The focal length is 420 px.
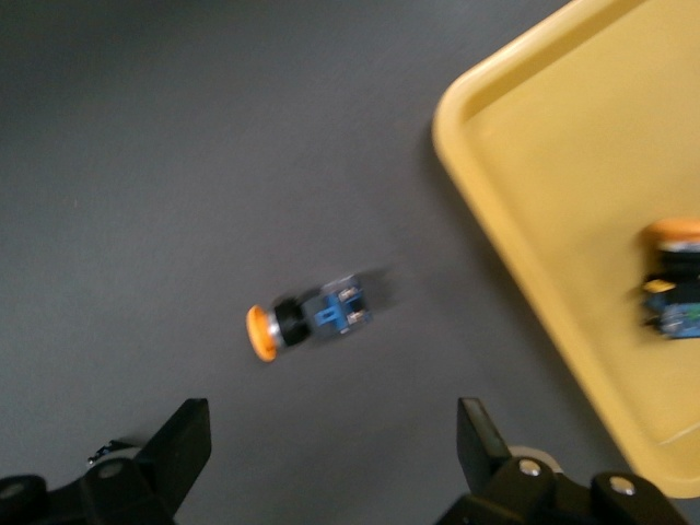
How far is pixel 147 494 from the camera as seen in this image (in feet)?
0.311

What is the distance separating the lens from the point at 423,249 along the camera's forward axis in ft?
1.008

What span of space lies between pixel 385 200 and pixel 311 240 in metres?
0.061

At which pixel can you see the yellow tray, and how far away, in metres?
[514,142], 0.293 metres

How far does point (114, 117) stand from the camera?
0.984 feet

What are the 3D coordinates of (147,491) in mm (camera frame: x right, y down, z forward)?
(-48, 54, 99)

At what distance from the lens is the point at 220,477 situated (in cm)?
33.5

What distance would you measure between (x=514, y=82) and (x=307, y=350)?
0.782ft

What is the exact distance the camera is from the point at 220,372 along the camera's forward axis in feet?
1.062

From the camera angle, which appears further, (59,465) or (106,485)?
(59,465)

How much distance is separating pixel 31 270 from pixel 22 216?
1.62 inches

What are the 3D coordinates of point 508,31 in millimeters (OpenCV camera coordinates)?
(106, -159, 286)

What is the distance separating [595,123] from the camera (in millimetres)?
290

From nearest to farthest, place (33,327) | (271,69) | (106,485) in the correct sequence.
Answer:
(106,485) → (271,69) → (33,327)

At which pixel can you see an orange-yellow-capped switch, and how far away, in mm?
(674, 280), 279 mm

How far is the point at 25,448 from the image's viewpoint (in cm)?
33.5

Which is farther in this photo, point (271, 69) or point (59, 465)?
point (59, 465)

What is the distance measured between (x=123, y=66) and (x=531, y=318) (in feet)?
1.131

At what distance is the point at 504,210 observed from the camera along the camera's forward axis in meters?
0.299
